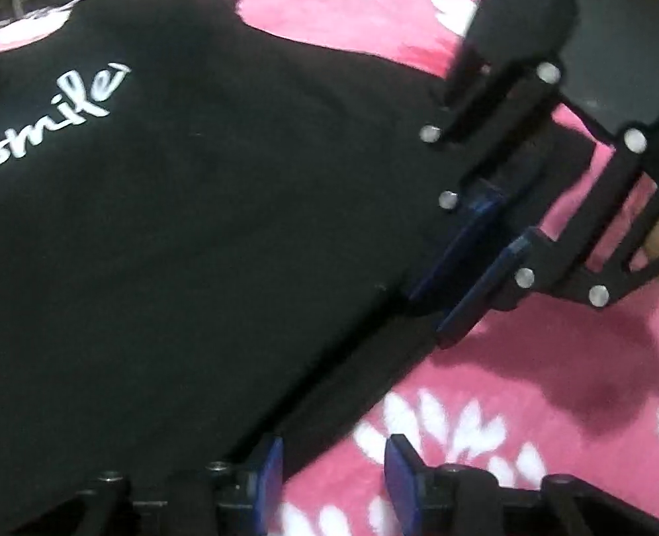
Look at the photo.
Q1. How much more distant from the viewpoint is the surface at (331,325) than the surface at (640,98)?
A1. About 2.7 inches.

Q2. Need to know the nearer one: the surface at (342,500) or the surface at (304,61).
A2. the surface at (342,500)

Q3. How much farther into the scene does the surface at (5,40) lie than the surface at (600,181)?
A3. My estimate is 12.0 inches.

